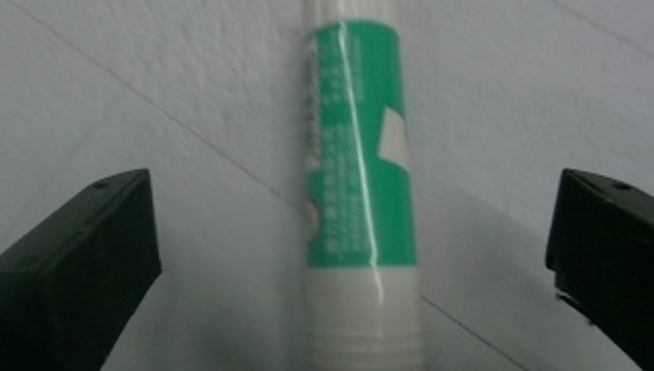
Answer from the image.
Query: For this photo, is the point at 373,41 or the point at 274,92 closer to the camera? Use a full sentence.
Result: Between the point at 373,41 and the point at 274,92, the one closer to the camera is the point at 373,41.
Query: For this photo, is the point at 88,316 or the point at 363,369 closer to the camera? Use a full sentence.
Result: Between the point at 88,316 and the point at 363,369, the one closer to the camera is the point at 88,316.
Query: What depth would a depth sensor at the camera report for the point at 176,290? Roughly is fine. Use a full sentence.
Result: From where the picture was taken, the point at 176,290 is about 12 cm away.
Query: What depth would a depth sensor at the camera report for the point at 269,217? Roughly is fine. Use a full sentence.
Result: Along the camera's viewing axis, the point at 269,217 is 12 cm out.
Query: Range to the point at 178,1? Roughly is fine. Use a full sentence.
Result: Looking through the camera, the point at 178,1 is about 13 cm away.
